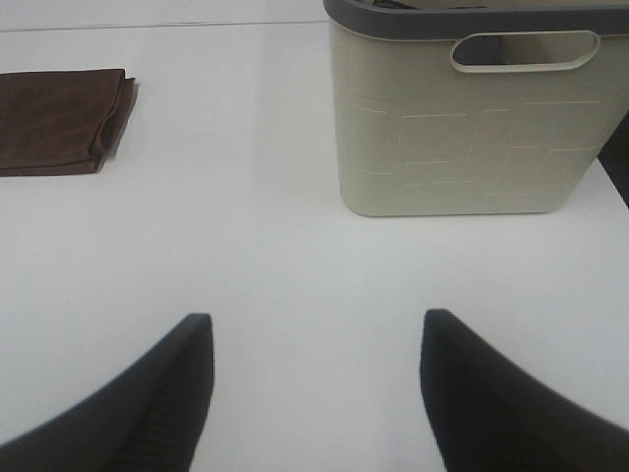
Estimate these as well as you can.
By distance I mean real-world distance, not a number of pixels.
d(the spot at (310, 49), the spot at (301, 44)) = 0.6 in.
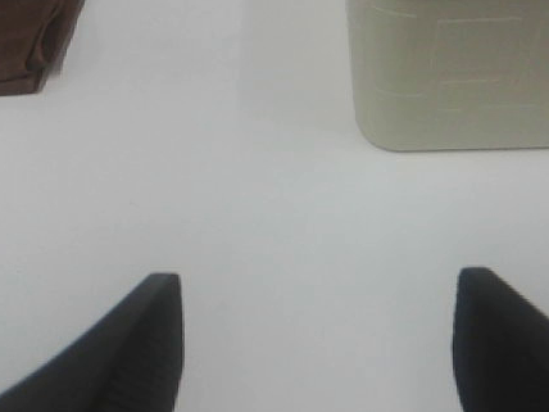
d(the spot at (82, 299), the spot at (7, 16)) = 11.0 in.
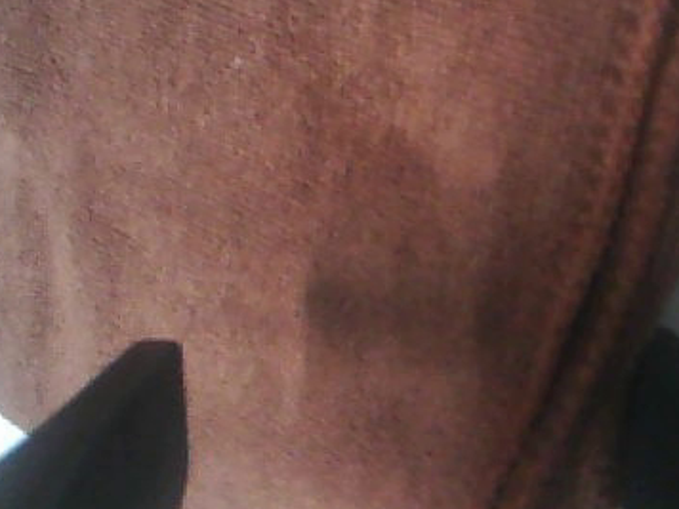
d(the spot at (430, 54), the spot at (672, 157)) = 1.3 in.
